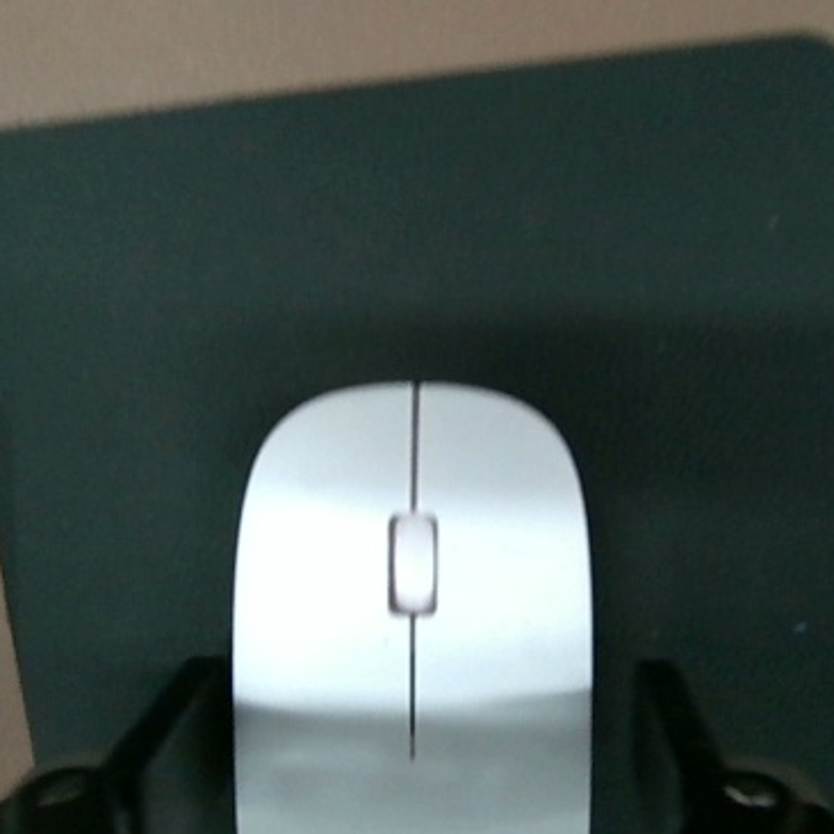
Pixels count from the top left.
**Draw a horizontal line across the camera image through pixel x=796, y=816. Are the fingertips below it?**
No.

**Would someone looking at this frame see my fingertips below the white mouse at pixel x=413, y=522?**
Yes.

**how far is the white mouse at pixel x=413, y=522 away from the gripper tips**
From the fingertips, the distance to the white mouse at pixel x=413, y=522 comes to 0.044 m.

